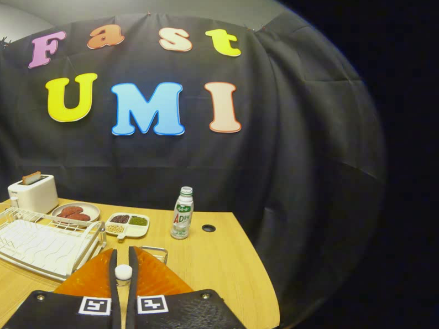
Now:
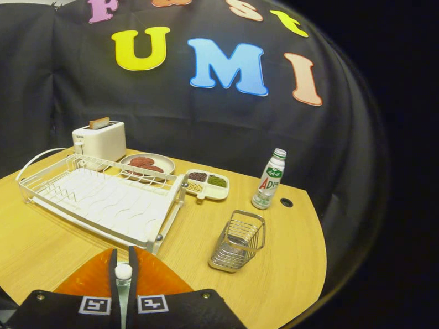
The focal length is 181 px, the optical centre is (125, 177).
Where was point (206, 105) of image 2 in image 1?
[127, 151]
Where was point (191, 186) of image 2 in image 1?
[113, 228]
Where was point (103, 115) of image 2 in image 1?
[36, 168]
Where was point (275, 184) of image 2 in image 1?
[187, 217]
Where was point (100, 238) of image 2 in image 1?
[37, 275]
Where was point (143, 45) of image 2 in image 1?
[72, 94]
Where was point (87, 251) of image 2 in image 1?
[29, 284]
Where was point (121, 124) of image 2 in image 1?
[51, 177]
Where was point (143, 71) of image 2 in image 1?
[71, 122]
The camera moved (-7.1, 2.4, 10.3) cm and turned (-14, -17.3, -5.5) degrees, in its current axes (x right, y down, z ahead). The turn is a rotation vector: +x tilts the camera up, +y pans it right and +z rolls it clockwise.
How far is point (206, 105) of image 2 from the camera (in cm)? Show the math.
Same point in image 1: (127, 151)
Lens distortion: too large to triangulate
Estimated depth ≈ 67.4 cm
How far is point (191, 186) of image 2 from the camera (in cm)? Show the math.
Same point in image 1: (113, 228)
Lens distortion: too large to triangulate
Estimated depth ≈ 54.9 cm
